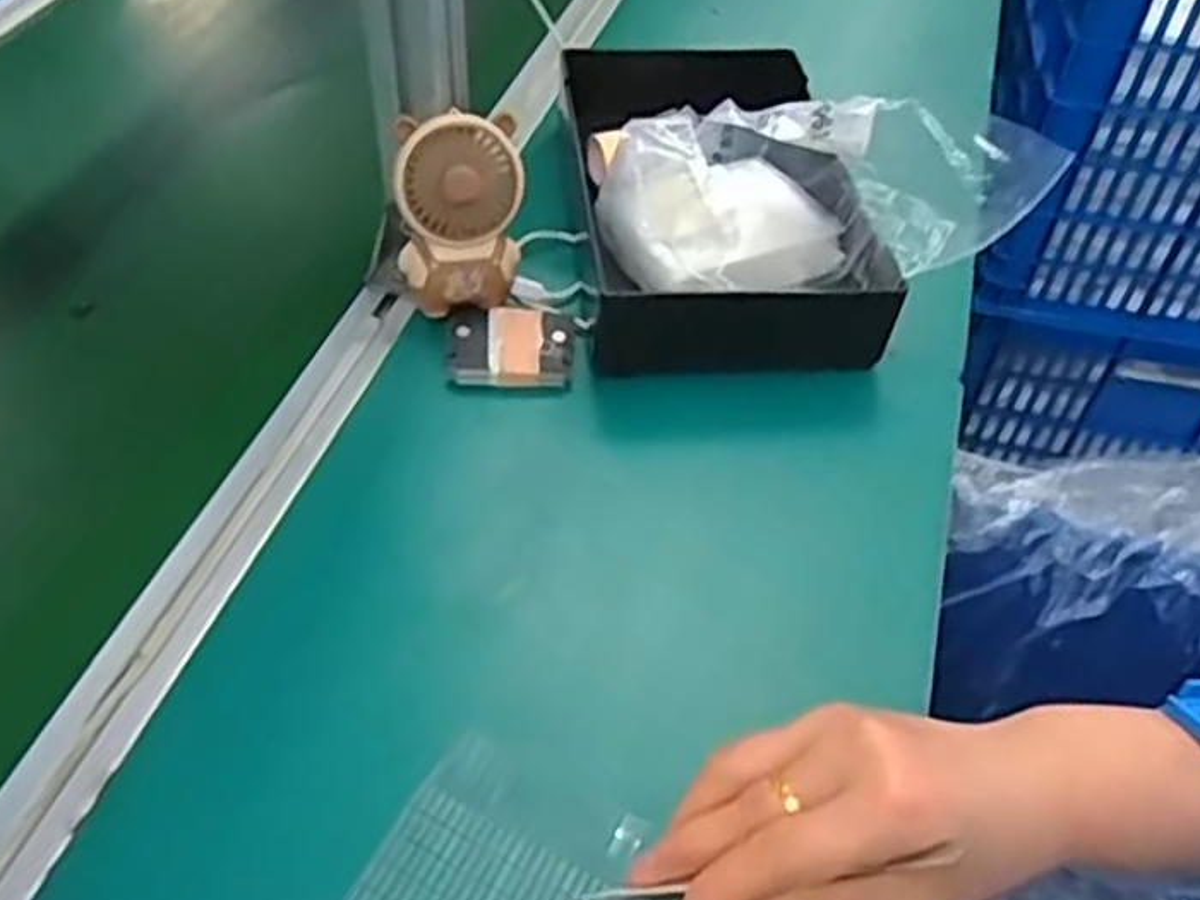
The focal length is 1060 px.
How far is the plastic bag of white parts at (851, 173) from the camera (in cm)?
58.3
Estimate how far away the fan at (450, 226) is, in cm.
57.5
